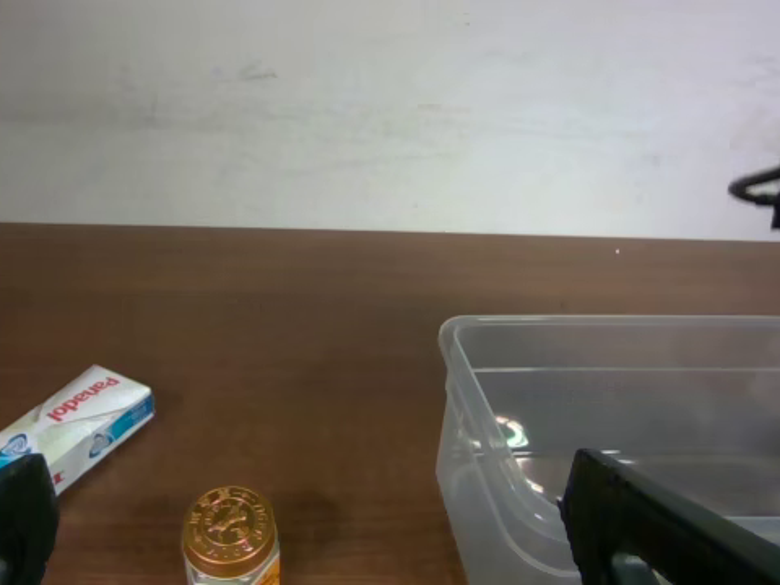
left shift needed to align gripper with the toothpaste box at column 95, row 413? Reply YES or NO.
YES
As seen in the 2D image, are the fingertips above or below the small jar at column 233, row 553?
above
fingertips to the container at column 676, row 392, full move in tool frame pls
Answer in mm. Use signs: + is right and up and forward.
[215, -118, 184]
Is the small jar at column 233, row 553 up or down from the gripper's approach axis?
down
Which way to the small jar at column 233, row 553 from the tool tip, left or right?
left
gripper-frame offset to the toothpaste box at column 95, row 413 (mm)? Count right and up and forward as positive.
[-131, -129, 177]
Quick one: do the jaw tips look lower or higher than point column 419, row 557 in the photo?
higher
